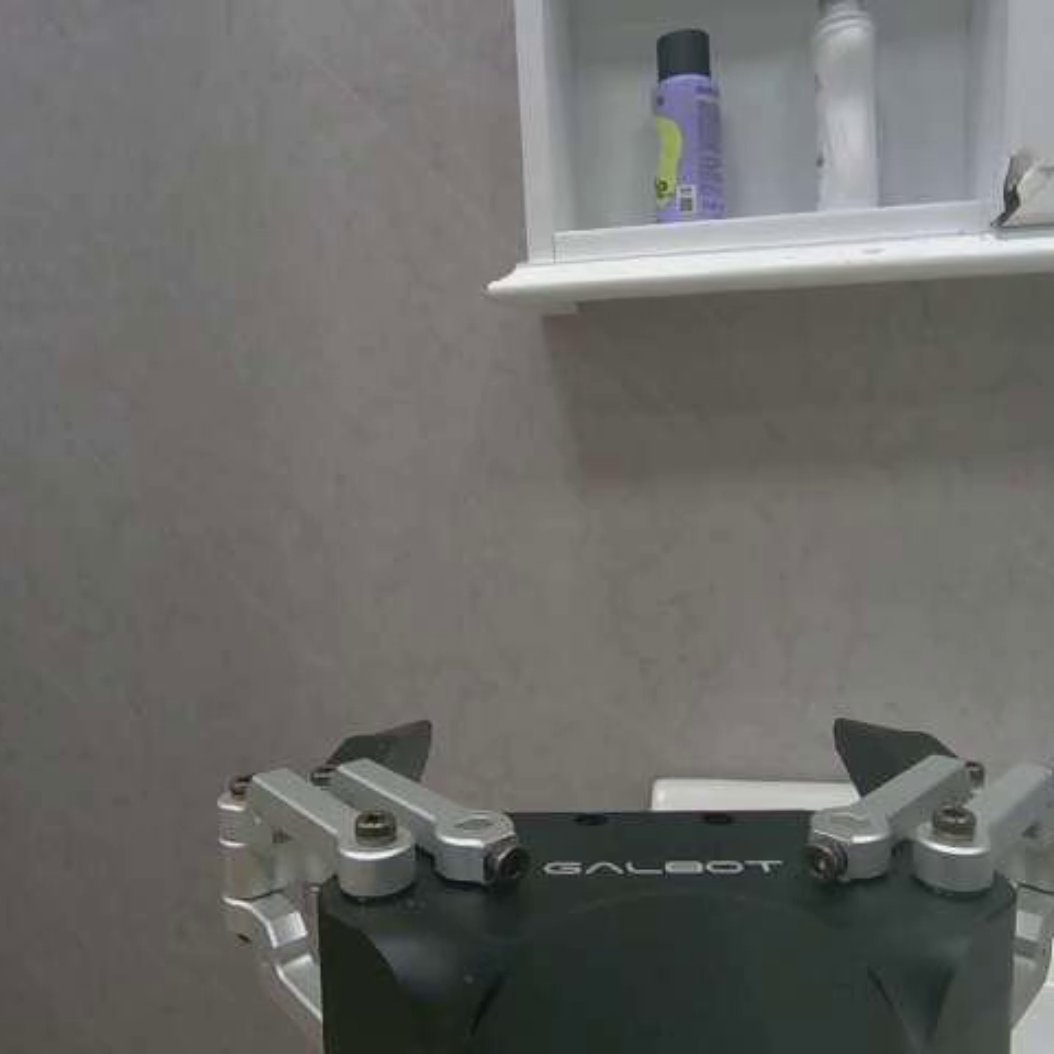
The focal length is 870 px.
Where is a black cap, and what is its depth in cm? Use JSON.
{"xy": [684, 55], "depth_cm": 54.1}
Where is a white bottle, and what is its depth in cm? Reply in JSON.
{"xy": [842, 104], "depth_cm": 53.3}
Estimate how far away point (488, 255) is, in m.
0.653
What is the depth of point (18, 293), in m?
0.732
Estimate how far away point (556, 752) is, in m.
0.715
